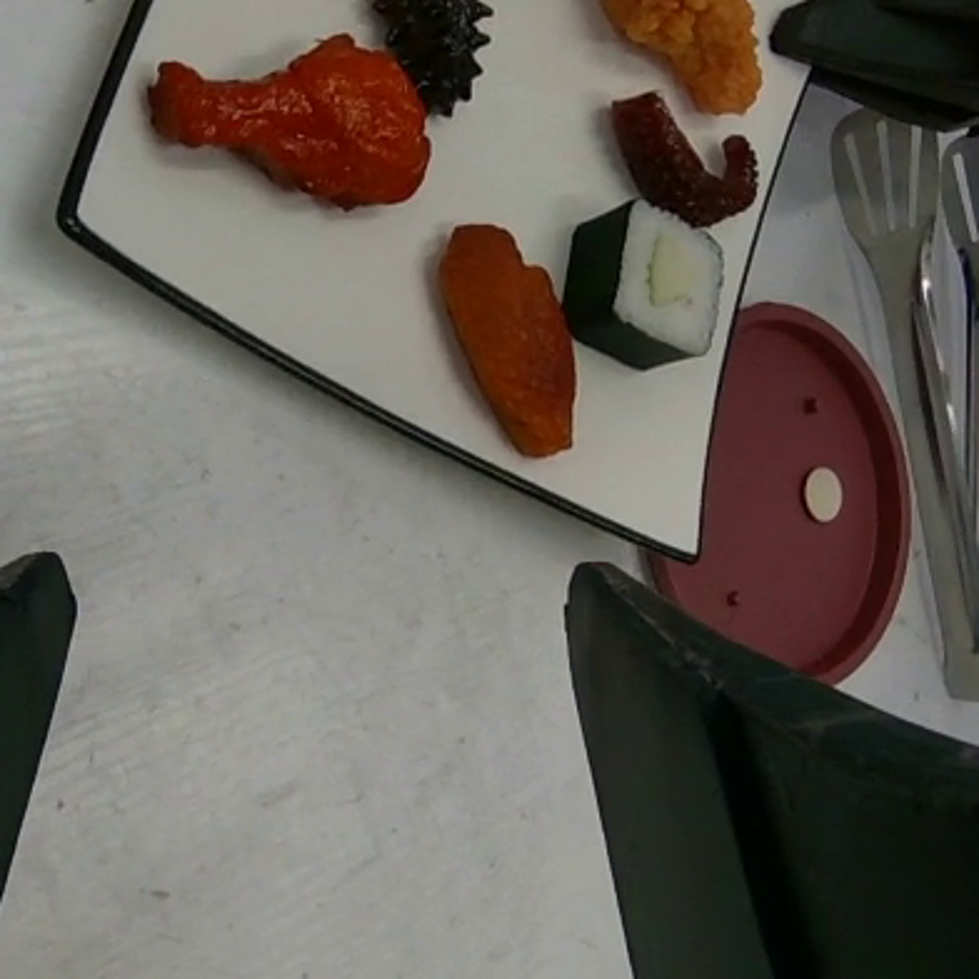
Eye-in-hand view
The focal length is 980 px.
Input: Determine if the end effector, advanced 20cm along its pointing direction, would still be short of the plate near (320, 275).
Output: No.
